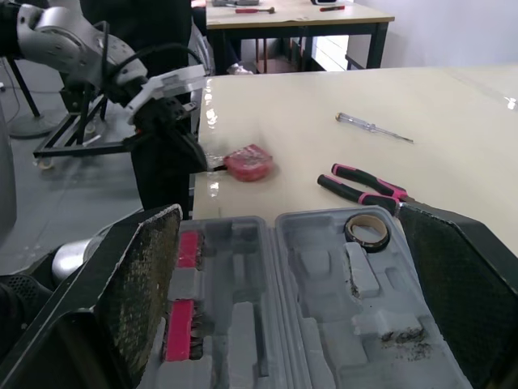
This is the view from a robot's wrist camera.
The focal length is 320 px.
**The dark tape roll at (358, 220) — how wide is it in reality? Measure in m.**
About 0.043 m across.

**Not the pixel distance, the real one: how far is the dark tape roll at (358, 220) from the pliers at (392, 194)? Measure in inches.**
About 3.0 in.

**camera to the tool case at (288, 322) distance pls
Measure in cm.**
The depth is 23.4 cm.

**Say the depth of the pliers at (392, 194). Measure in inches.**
Close to 14.4 in.

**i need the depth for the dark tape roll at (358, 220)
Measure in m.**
Looks like 0.320 m.

